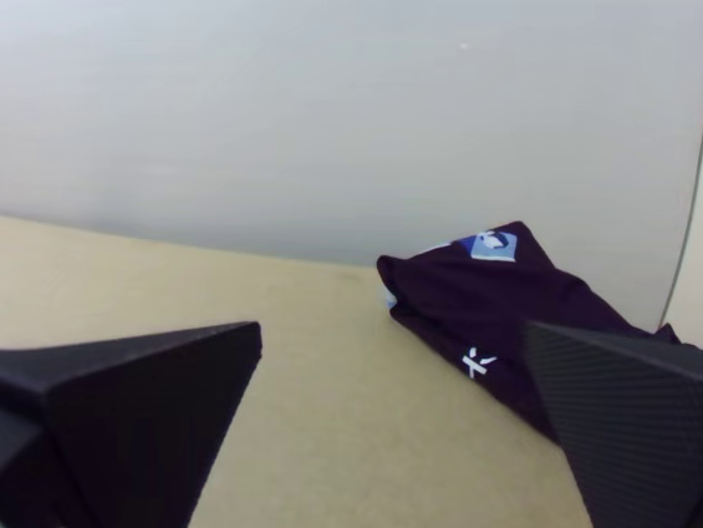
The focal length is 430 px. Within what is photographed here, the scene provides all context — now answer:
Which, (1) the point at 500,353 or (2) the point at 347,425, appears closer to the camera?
(2) the point at 347,425

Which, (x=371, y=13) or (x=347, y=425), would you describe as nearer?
(x=347, y=425)

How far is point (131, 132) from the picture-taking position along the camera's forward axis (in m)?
0.583

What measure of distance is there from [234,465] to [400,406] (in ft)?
0.433

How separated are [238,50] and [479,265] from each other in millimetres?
439

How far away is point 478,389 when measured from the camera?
0.333 m

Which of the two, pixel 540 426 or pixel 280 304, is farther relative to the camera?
pixel 280 304

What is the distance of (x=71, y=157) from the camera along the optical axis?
0.598 m

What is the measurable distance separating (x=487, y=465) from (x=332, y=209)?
432mm

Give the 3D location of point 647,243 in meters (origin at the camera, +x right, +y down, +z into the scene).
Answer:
(0.508, -0.026, 0.610)

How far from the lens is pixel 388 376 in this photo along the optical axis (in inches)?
13.66

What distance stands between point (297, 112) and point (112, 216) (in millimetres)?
354

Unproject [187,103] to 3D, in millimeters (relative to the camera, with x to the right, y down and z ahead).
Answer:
(-247, -228, 565)

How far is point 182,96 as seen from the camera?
22.11 inches

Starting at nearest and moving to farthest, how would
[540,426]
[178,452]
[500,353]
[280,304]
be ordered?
[178,452]
[540,426]
[500,353]
[280,304]

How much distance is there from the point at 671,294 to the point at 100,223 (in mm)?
1036

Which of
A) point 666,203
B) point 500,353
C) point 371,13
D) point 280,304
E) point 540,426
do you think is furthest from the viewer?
point 666,203

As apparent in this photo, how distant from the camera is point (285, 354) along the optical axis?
0.367m

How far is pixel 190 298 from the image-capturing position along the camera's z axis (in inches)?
17.54

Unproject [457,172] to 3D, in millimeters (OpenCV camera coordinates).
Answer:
(149, -129, 584)

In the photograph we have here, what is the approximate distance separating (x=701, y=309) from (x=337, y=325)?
0.680 m

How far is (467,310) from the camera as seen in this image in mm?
363

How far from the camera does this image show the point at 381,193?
0.599m
